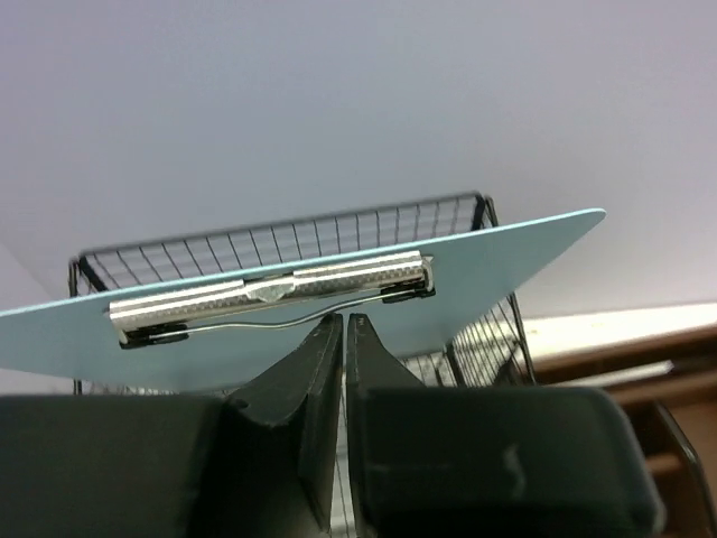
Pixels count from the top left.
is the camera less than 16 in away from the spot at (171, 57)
Yes.
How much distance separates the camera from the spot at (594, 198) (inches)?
Approximately 14.2 in.
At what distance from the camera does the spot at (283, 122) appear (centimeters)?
Approximately 28.6 cm.
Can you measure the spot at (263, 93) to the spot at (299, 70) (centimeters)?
Approximately 2.7 cm.
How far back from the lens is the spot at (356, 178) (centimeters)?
Approximately 32.6 cm.
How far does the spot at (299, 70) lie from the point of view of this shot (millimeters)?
Approximately 261 mm.
